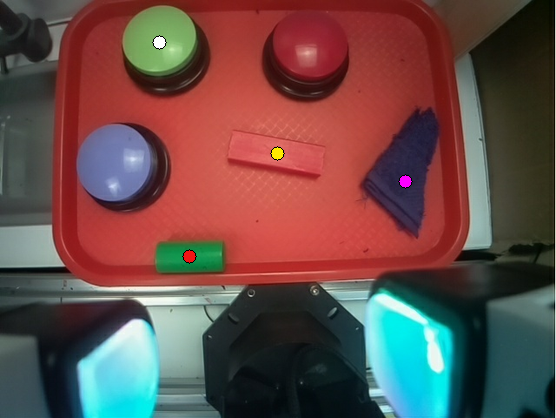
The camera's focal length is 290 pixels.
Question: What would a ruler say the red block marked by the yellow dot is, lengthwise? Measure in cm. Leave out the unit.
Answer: 9.3

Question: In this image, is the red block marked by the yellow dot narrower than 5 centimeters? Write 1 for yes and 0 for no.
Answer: 1

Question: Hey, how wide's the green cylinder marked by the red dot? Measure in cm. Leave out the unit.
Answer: 2.8

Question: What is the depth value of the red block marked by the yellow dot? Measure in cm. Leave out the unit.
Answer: 27.9

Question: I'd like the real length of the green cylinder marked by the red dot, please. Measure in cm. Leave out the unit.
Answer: 6.3

